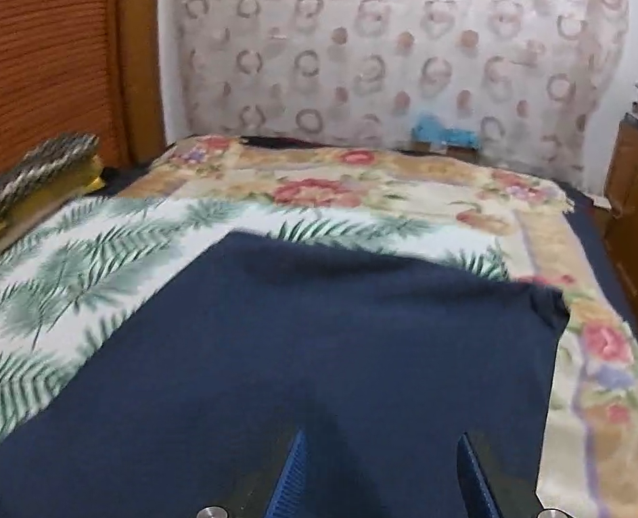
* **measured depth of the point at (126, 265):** 0.37 metres.
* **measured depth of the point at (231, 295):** 0.31 metres.
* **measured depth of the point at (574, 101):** 1.66 metres.
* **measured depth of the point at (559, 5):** 1.46 metres.
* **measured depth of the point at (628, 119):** 1.57 metres.
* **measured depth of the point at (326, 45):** 1.93 metres.
